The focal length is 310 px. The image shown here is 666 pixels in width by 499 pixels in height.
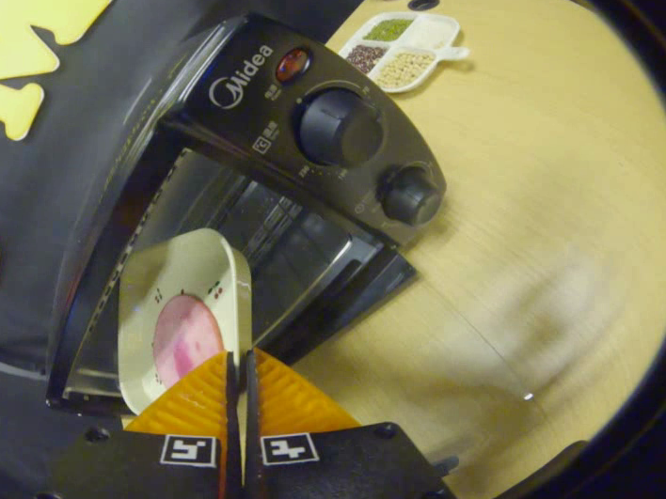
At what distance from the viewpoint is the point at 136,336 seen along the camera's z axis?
0.178 metres

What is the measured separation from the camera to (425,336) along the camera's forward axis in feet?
0.671

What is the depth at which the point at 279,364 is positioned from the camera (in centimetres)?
12.7

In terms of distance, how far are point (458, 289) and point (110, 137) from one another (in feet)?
1.645

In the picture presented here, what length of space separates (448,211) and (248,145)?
17.4 cm

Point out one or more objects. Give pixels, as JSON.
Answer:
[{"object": "open electric oven", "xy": [233, 200]}]

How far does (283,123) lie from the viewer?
0.102 metres

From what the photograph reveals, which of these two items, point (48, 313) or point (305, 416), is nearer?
point (305, 416)

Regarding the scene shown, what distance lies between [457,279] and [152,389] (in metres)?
0.233

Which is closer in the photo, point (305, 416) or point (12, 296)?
point (305, 416)

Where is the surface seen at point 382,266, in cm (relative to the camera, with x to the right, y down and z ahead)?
(3.5, 1.3, 20.8)

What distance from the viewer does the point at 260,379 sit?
0.112 meters

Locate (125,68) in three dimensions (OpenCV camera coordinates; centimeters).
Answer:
(-28.4, -31.8, 29.2)

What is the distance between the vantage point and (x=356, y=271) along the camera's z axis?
0.210 m

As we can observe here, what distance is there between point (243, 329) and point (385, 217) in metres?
0.105

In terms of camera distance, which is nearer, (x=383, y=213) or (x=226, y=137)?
(x=226, y=137)

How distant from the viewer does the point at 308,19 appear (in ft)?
1.274

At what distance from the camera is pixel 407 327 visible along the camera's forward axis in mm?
216
